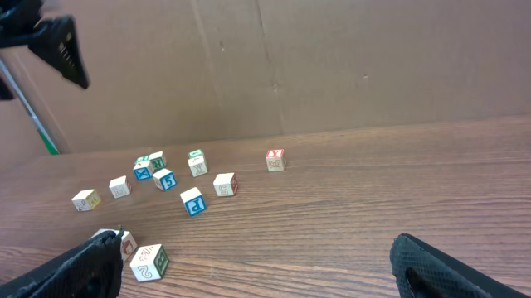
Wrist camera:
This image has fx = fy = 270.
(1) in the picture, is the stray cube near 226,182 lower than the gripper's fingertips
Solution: No.
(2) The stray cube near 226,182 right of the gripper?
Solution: No.
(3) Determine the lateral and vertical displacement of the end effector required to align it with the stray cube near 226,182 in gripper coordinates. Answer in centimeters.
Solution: It's 6.4 cm left and 16.8 cm down.
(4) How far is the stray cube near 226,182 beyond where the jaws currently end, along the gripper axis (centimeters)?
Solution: 31.2 cm more.
